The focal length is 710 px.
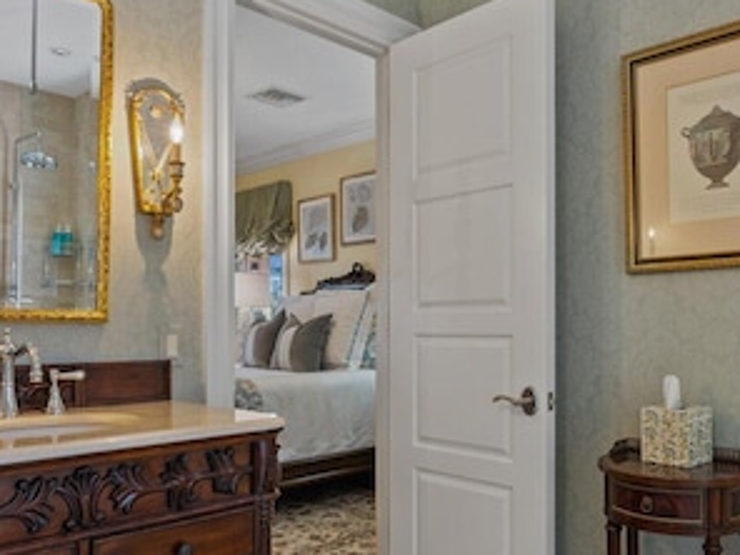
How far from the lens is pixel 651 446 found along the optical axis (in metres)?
2.03

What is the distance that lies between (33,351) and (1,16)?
35.6 inches

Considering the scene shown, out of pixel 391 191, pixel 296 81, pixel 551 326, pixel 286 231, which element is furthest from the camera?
pixel 286 231

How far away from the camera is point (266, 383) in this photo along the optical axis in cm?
428

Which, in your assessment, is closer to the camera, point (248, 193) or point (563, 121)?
point (563, 121)

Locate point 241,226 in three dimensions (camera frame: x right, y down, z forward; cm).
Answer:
(-128, -49, 737)

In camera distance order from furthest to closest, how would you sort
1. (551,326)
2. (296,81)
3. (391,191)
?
(296,81) → (391,191) → (551,326)

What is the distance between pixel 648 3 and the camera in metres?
2.39

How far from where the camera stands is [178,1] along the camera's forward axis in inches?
94.1

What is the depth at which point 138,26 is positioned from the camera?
2.29 meters

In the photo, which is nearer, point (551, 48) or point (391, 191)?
point (551, 48)

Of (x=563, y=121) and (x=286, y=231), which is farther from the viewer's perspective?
(x=286, y=231)

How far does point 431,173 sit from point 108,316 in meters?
1.28

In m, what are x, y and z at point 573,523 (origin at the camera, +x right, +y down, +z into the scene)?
(0.74, 0.90, 2.45)

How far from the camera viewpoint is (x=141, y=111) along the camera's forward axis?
7.40 feet

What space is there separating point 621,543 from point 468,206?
1.30 metres

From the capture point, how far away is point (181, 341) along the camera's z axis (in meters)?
2.28

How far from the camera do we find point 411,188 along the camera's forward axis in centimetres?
282

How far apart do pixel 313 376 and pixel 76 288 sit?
104 inches

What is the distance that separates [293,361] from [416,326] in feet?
8.21

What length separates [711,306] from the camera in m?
2.16

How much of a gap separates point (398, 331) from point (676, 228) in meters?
1.11

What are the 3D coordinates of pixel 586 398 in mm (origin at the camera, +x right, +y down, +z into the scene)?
(776, 437, 2452)
